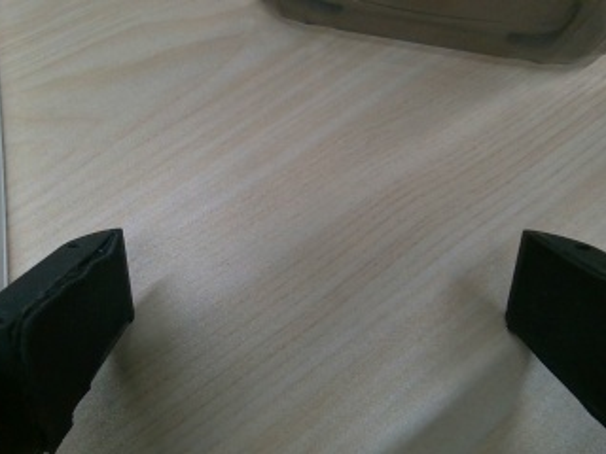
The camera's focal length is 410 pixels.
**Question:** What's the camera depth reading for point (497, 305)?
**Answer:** Around 10.2 centimetres.

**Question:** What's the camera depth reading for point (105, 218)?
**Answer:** Around 10.8 centimetres.

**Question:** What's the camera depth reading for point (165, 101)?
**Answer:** Around 12.7 centimetres.

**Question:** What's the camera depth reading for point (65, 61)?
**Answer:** Around 13.3 centimetres.

